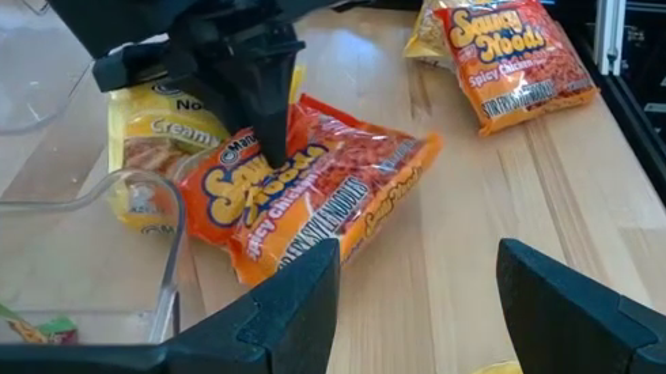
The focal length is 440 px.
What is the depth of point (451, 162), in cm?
34.5
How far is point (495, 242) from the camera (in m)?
0.299
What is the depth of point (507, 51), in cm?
36.6
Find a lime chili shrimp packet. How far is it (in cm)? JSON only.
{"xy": [522, 72], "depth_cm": 36.4}
